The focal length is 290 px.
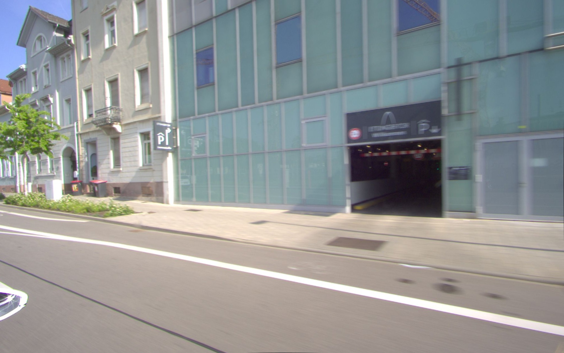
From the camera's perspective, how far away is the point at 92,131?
68.2 ft

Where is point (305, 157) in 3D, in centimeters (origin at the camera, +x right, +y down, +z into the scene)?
(97, -96, 1194)

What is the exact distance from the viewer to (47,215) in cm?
1336

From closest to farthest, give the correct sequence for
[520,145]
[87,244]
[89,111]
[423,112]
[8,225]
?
[87,244] < [520,145] < [423,112] < [8,225] < [89,111]

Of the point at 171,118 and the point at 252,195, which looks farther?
the point at 171,118

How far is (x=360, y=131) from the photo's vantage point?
10.7m

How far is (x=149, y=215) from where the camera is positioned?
12.2 meters

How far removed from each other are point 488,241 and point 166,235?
28.0ft

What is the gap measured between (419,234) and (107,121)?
757 inches

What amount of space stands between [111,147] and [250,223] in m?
14.8

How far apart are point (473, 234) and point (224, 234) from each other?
658 cm

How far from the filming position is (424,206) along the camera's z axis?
12.9 metres

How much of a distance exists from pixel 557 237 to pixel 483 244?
6.16 ft

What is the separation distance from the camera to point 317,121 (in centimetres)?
1159

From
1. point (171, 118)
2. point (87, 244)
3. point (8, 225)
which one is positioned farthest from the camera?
point (171, 118)

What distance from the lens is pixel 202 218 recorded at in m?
11.0

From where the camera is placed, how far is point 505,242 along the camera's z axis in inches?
255

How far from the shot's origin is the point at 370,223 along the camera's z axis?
9.20 m

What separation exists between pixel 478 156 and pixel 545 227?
2452mm

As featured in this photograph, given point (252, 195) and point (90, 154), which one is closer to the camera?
point (252, 195)

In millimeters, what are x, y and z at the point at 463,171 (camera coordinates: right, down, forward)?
(5634, -329, 8987)

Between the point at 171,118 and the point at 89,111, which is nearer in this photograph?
the point at 171,118

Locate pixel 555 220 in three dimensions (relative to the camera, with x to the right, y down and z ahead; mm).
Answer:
(7462, 1014, 7894)
